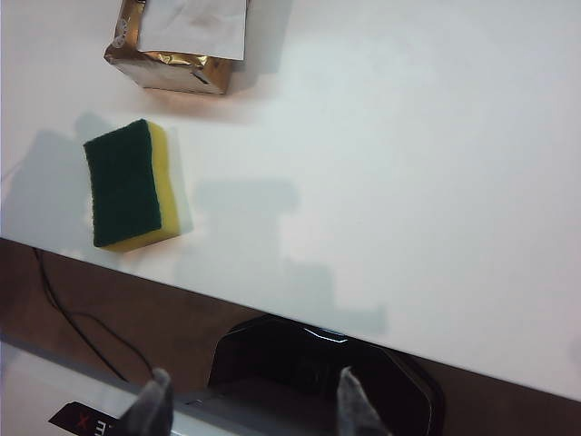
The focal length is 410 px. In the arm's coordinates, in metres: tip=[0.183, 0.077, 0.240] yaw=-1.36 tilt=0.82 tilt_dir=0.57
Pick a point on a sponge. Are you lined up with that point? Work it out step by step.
Sponge: at (132, 182)
Going straight down, the gripper lands at: (394, 327)
Error right in the image ≈ -0.219 m
Error up in the image ≈ 0.117 m
Image right, in the arm's axes = (cos(yaw), sin(yaw)) = (cos(-1.36), sin(-1.36)) = (0.209, -0.978)
Image up, in the arm's axes = (-sin(yaw), cos(yaw)) = (0.978, 0.209)
Move = error right × image right + error up × image up = -0.219 × (0.209, -0.978) + 0.117 × (0.978, 0.209) = (0.069, 0.239) m
Goal = tip + move = (0.183, 0.077) + (0.069, 0.239) = (0.252, 0.316) m
Length of the move = √(0.069² + 0.239²) = 0.249 m
Lined up (within 0.02 m)? 0.249 ≥ 0.02, so no
